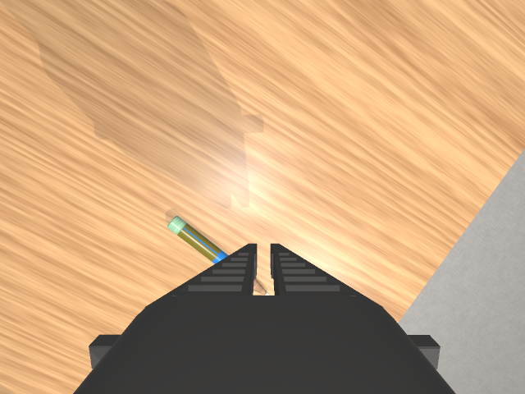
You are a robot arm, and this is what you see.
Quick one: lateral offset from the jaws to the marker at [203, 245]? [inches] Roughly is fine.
left 2 inches

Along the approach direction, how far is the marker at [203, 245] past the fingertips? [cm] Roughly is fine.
4 centimetres

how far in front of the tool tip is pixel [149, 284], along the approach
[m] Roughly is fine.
0.04 metres

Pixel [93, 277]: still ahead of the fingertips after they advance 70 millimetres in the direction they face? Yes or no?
no

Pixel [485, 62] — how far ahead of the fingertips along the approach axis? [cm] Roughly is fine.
7 centimetres

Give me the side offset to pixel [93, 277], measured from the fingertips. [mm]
left 152 millimetres

